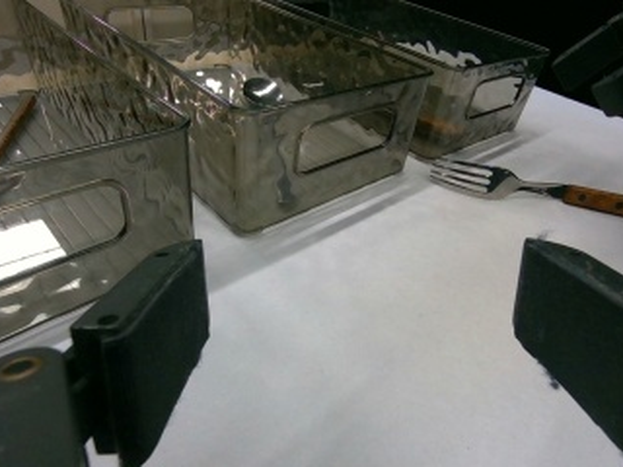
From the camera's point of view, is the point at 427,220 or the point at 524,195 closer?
the point at 427,220

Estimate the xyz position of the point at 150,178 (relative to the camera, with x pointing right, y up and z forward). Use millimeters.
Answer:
(-67, 23, 180)

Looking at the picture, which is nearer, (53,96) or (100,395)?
(100,395)

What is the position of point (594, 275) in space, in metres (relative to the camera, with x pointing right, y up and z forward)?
(0.054, -0.008, 0.078)

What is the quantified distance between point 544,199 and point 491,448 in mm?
219

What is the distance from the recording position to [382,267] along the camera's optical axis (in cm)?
23.7

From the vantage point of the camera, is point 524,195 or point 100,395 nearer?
point 100,395

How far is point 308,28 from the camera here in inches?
14.35

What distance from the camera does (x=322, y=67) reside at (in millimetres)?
365

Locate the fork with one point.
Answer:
[489, 179]

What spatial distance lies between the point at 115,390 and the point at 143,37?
1.338ft

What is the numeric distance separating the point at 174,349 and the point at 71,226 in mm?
184

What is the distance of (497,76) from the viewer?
0.33 metres

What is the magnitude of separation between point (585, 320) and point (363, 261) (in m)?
0.16

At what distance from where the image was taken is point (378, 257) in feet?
0.80

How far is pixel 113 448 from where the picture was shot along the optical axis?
2.77 inches

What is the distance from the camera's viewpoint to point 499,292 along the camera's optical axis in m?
0.23

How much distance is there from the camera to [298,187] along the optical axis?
0.25 metres
